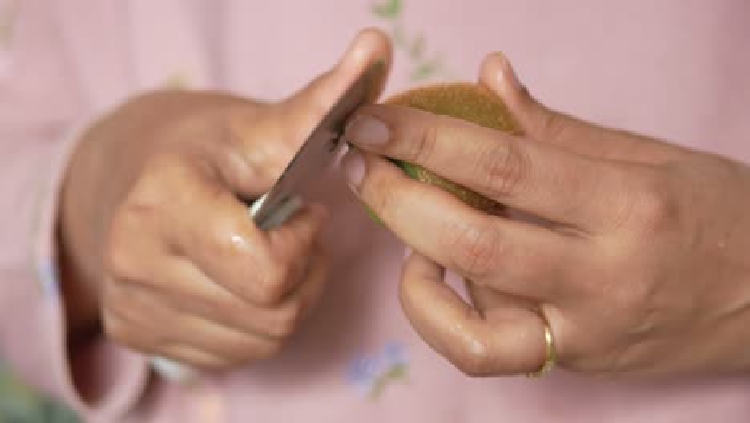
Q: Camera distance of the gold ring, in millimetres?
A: 438
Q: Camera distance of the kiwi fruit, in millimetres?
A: 440
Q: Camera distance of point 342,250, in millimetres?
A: 572
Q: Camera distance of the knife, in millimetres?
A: 424
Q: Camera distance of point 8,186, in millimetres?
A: 626
